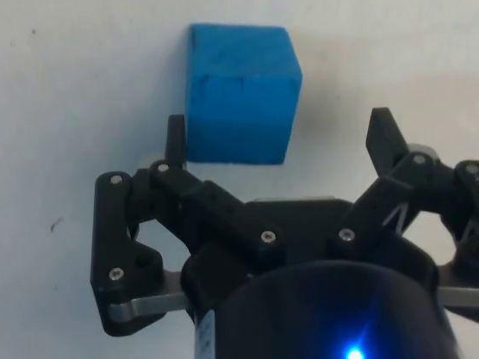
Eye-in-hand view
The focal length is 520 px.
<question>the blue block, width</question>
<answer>The blue block: about 5.0 centimetres.</answer>
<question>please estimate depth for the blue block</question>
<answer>22.7 centimetres, roughly.</answer>
